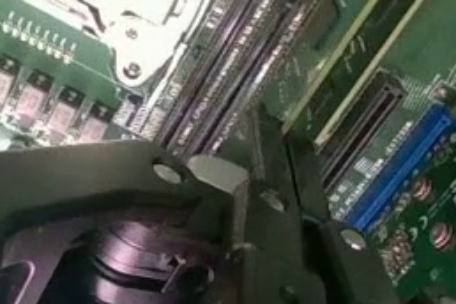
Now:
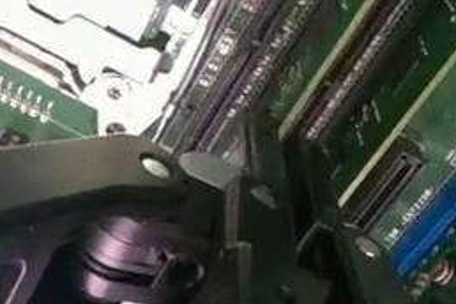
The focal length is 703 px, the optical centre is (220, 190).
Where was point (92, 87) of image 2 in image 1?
[112, 29]
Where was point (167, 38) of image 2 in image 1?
out of view
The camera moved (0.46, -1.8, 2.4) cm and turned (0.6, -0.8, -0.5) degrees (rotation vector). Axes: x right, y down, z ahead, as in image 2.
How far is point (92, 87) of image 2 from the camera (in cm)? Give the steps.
Same point in image 1: (112, 29)
Lens distortion: small
Corrected for the turn = (112, 29) rotated by (-0.6, 0.8, 0.5) degrees = (124, 36)
Shift in y = 36 - 87 = -51 px
Pixels from centre = 36 - 190 = -154 px
Depth = (focal length × move down - pixels from centre × move ahead) / shift = (703 × (-1.8) - (-154) × 2.4) / (-51) = (-1265.4 - (-369.6)) / (-51) = -895.8 / (-51) = 17.6 cm
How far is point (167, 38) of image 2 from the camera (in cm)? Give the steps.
Same point in image 1: out of view, so can't triangulate
Depth by eye ≈ 16.8 cm
